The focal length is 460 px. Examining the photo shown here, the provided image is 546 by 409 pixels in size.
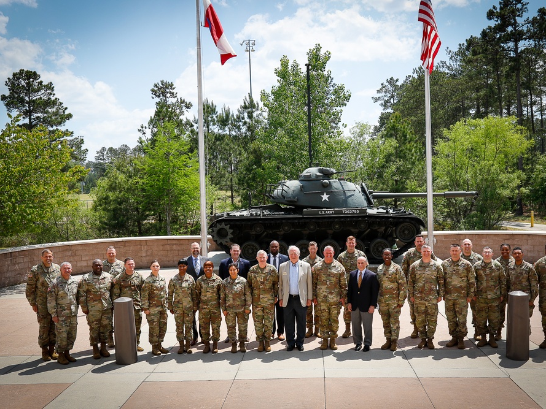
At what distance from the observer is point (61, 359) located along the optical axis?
23.2 ft

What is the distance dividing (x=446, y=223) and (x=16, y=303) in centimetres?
2513

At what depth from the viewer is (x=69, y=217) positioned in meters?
29.3

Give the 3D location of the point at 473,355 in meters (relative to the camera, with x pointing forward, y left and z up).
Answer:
(6.85, -3.00, -2.27)

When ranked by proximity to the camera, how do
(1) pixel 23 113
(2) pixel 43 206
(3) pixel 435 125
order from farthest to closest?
(3) pixel 435 125, (1) pixel 23 113, (2) pixel 43 206

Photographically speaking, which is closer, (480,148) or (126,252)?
(126,252)

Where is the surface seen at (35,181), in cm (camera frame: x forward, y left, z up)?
(1375, 693, 68)

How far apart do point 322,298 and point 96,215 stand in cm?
2588

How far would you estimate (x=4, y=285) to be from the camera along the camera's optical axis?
13.1m

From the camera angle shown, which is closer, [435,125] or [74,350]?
[74,350]

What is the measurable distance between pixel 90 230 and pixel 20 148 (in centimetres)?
1727

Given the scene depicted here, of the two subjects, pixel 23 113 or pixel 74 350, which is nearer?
pixel 74 350

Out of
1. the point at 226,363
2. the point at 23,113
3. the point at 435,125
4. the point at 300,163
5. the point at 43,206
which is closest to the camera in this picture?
the point at 226,363

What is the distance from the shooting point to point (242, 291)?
726cm

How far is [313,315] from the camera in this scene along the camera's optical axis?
8202 mm

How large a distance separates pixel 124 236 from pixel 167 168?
609 centimetres

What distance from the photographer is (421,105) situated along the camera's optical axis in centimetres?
4382

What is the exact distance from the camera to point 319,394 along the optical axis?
571 centimetres

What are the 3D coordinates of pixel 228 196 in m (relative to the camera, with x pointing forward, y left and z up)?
(34.82, 3.30, 0.60)

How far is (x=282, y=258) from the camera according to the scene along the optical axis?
27.0 ft

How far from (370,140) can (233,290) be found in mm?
25546

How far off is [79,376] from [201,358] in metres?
1.71

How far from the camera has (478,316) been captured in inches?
287
